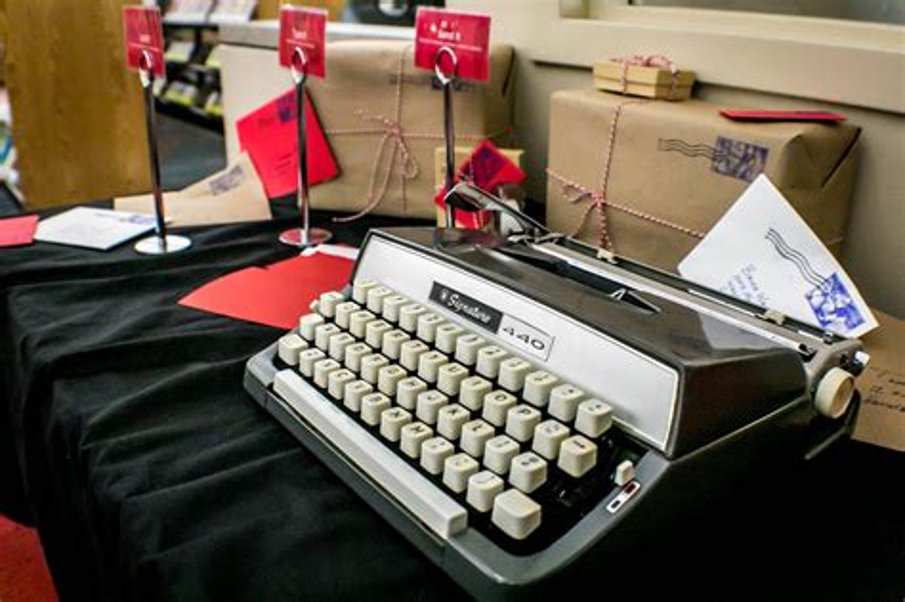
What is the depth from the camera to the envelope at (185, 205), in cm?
131.2
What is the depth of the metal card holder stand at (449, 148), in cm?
104.3
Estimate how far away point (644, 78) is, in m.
1.005
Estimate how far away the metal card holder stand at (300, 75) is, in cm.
116.9
